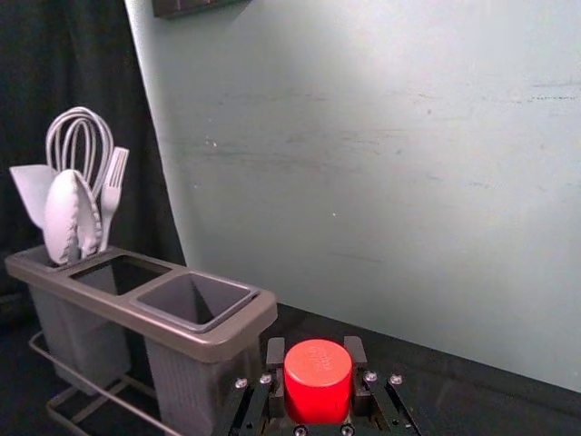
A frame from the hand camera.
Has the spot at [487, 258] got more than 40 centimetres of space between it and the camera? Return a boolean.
True
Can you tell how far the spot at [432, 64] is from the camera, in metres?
0.608
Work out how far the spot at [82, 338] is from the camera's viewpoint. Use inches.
11.4
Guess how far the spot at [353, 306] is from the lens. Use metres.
0.844
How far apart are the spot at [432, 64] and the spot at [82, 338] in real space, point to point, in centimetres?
63.5
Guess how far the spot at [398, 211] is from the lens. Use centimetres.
71.7
